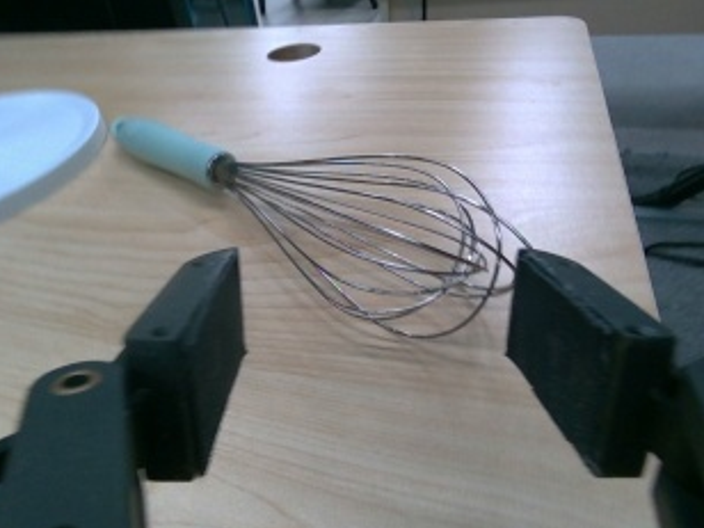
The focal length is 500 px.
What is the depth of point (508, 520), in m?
0.133
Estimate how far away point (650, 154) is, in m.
1.532
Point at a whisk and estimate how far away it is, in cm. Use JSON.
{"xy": [380, 241], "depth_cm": 22.7}
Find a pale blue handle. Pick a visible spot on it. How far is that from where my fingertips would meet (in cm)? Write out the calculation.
Where the fingertips would meet: at (387, 298), depth: about 11.2 cm
Pale blue handle: at (165, 149), depth: about 28.0 cm
Ahead = object depth - fingertip depth = 28.0 - 11.2 = 16.8 cm
Right of the fingertips: about -11.2 cm
Down from the fingertips: about -7.4 cm
Distance = sqrt(ahead^2 + right^2 + down^2) = sqrt(16.8^2 + (-11.2)^2 + (-7.4)^2) = 21.5 cm
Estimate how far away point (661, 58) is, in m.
2.068
